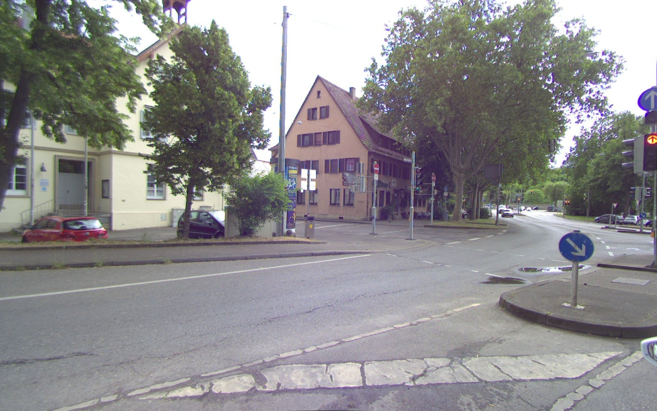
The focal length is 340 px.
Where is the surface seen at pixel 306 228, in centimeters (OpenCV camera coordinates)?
(-104, 84, 1410)

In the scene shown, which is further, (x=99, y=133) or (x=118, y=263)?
(x=99, y=133)

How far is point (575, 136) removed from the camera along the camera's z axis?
76170mm

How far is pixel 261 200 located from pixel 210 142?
2.97 m

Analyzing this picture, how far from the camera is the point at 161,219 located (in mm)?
22530

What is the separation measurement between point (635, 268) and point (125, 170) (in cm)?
2418

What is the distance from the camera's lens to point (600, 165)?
5895 centimetres

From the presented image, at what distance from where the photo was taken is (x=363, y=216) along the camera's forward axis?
107ft

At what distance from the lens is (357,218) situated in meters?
31.5

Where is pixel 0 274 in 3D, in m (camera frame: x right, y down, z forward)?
(-6.21, 1.20, 6.32)

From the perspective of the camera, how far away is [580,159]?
2886 inches

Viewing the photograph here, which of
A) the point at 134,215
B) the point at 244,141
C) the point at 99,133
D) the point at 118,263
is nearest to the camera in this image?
the point at 118,263

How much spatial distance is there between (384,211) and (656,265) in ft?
86.1

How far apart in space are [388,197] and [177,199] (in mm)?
21930

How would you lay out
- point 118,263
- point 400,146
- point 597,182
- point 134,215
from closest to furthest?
1. point 118,263
2. point 134,215
3. point 400,146
4. point 597,182

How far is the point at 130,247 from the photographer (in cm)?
913

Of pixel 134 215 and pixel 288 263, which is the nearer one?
pixel 288 263

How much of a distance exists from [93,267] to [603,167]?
240 ft

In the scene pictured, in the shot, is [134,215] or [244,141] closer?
[244,141]

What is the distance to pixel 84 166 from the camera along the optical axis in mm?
22034

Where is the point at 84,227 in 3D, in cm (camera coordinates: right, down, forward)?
(-907, 69, 1240)

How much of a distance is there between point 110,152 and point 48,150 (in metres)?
3.53

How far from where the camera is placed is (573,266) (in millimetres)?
9107
